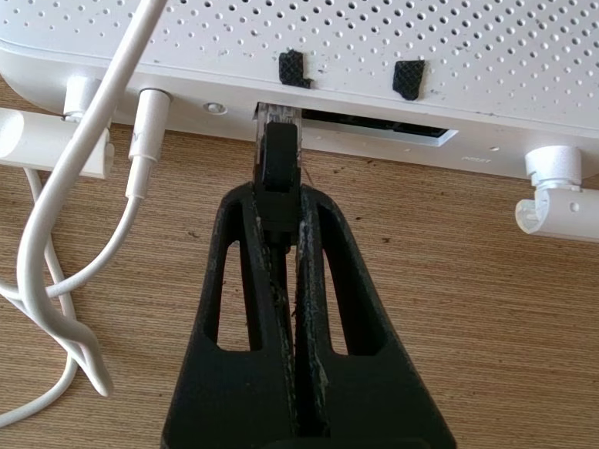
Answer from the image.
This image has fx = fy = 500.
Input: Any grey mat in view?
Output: No.
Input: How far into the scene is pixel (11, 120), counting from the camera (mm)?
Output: 117mm.
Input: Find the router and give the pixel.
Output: (324, 25)
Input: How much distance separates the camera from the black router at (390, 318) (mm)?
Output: Not in the image.
